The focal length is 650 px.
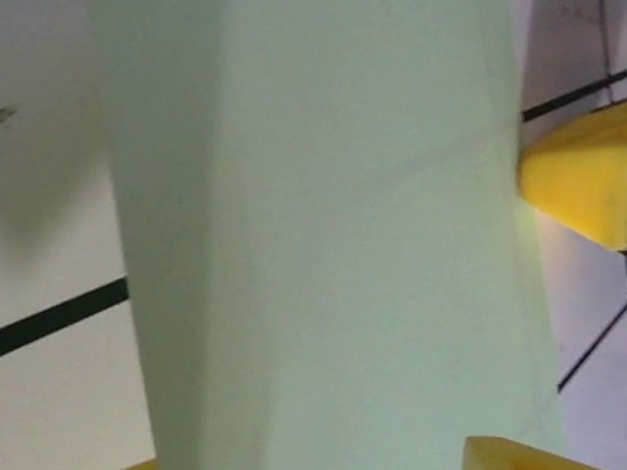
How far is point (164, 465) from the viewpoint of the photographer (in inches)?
3.21

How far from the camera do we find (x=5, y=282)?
9.8 cm

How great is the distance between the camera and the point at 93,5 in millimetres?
106

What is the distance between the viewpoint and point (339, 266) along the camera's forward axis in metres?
0.149

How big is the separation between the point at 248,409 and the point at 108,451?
0.030 meters

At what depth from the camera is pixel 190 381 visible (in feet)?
0.397

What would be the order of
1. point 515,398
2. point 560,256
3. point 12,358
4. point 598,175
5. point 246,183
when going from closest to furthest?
point 12,358, point 246,183, point 598,175, point 515,398, point 560,256

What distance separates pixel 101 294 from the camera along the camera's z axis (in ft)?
0.355

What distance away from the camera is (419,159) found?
0.559ft

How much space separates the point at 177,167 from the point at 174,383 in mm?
39

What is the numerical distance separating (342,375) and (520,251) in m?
0.091

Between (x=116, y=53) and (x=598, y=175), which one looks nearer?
(x=116, y=53)

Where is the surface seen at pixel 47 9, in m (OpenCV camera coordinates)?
(-0.040, -0.034, 0.101)

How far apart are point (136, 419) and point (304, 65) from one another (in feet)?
0.257

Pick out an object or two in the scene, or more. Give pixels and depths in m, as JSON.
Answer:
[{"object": "sheet", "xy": [320, 243], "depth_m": 0.144}]

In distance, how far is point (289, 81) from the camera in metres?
0.137

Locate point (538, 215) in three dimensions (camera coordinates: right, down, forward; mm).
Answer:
(78, -7, 221)
